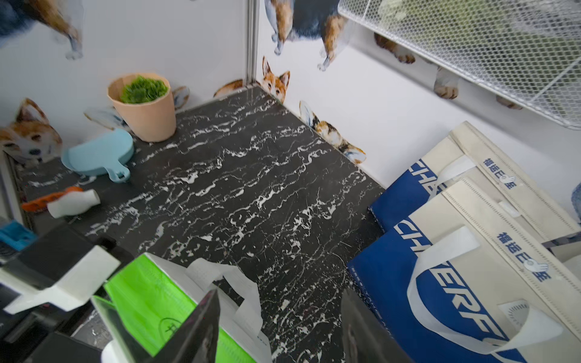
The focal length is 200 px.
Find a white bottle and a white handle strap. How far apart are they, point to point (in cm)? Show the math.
White bottle: pixel (75, 202), depth ≈ 40.3 cm
White handle strap: pixel (432, 256), depth ≈ 27.1 cm
Difference across the image ≈ 61.5 cm
Depth difference = 40.3 − 27.1 = 13.2 cm
Total distance = √(difference across the image² + depth difference²) = √(61.5² + 13.2²) = 62.9 cm
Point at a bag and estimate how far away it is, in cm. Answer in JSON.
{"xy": [477, 298], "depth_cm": 25.4}
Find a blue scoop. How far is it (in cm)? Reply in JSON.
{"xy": [100, 156], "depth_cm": 48.4}
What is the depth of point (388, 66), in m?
0.477
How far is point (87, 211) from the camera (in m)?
0.427
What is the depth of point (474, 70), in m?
0.292
